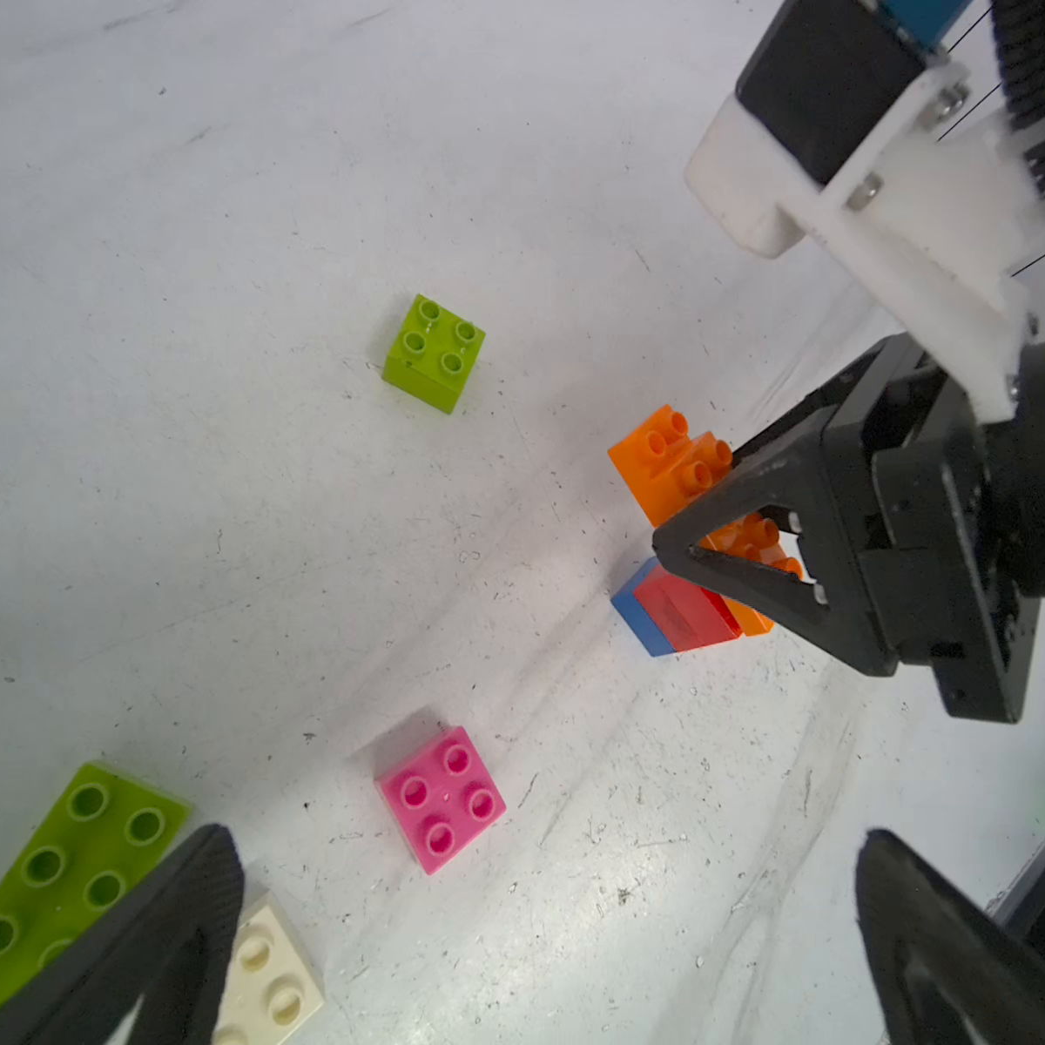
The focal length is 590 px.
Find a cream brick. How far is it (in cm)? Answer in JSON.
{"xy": [268, 977], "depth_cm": 16.1}
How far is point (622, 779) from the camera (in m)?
0.238
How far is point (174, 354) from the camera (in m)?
0.209
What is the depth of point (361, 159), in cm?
26.2
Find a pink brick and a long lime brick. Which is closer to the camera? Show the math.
Pink brick: pixel (442, 794), depth ≈ 19.1 cm
Long lime brick: pixel (50, 894), depth ≈ 15.4 cm
Compare the depths: 15.4 < 19.1
Closer: long lime brick
